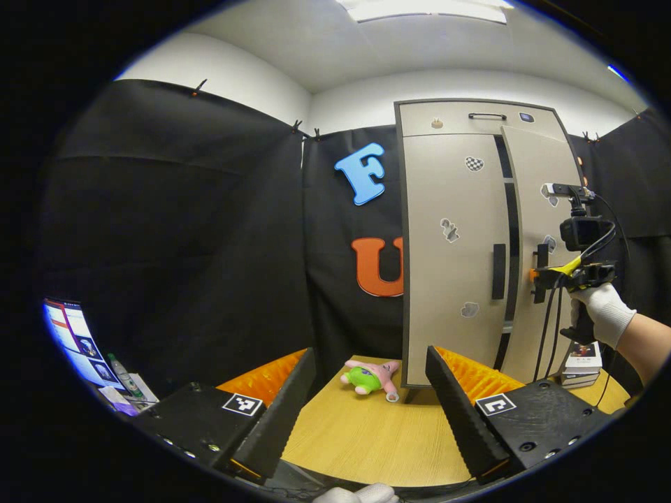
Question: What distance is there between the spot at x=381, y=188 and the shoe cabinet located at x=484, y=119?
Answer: about 0.618 meters

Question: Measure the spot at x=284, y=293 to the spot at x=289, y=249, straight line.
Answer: about 0.223 meters

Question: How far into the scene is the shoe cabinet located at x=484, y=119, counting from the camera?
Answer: about 0.397 meters

